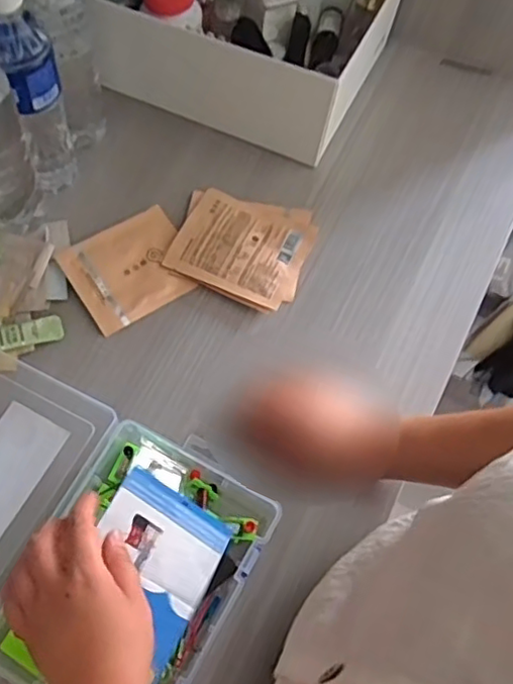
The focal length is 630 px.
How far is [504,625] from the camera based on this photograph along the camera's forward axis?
0.24m

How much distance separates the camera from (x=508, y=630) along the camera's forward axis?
24.1 centimetres

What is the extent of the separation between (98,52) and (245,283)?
12.13 inches

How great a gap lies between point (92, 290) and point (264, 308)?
0.17 metres

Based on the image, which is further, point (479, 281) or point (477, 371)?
point (477, 371)

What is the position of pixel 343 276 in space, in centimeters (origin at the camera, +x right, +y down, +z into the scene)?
(8.4, -6.4, 67.0)

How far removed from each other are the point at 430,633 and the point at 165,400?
0.38 metres

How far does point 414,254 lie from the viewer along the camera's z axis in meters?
0.70

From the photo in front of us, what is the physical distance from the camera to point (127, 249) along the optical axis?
0.66 metres

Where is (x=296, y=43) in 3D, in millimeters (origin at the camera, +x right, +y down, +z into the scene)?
(36, -309, 710)

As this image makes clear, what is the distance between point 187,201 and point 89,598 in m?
0.47

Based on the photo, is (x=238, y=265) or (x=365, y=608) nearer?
(x=365, y=608)

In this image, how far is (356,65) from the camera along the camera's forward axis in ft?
2.56

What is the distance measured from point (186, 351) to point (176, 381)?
1.25 inches

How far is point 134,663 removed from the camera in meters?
0.36

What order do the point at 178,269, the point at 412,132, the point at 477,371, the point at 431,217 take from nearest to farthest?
the point at 178,269 → the point at 431,217 → the point at 412,132 → the point at 477,371

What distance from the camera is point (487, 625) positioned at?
0.25 metres

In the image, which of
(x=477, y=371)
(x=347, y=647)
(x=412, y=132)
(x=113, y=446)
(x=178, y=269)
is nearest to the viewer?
(x=347, y=647)

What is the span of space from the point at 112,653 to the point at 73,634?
2.7 cm

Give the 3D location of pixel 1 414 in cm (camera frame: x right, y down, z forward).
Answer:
(-23.9, 6.8, 55.8)

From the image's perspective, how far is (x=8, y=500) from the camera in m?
0.52

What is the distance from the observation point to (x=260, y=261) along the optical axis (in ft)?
2.14
